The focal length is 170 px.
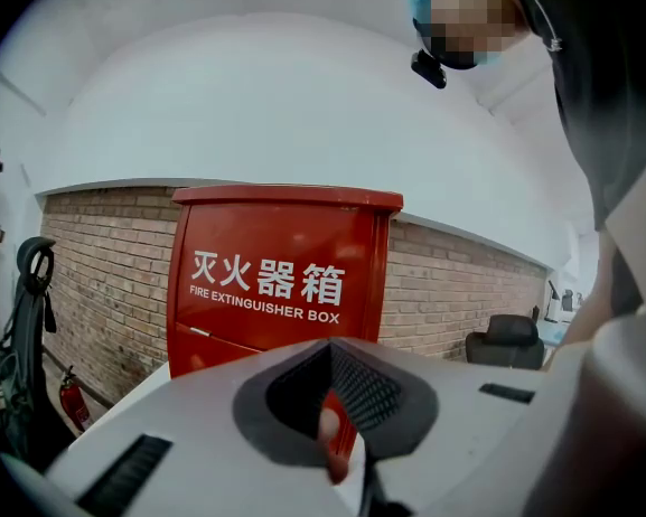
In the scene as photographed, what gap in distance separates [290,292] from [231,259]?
94 mm

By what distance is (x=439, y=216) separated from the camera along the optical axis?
65.0 cm

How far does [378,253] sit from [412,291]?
71.1 centimetres

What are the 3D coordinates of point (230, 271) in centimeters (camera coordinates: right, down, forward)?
(-12.4, 1.8, 21.0)

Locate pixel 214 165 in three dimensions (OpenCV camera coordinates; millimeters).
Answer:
(-388, -330, 496)

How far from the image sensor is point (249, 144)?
0.516 m

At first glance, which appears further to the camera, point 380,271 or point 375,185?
point 375,185

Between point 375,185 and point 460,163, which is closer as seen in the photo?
point 375,185

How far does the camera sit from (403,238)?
0.770 meters

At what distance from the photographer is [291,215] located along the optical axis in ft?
0.667

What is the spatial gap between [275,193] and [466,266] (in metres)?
1.144

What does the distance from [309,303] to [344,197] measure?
0.131 meters

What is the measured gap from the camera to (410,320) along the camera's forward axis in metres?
0.761

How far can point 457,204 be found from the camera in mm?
674

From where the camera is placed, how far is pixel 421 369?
0.063 metres

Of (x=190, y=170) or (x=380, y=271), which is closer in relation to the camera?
(x=380, y=271)

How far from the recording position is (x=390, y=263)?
0.753 m
